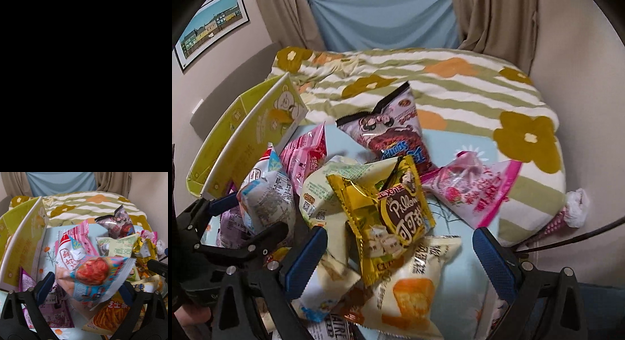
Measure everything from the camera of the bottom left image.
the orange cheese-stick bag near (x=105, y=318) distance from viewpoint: 0.086 m
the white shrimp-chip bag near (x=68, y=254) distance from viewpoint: 0.112 m
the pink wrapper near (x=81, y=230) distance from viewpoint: 0.183 m
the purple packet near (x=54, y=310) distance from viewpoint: 0.103 m
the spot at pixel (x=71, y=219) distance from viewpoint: 0.576 m
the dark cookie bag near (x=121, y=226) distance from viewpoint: 0.177 m
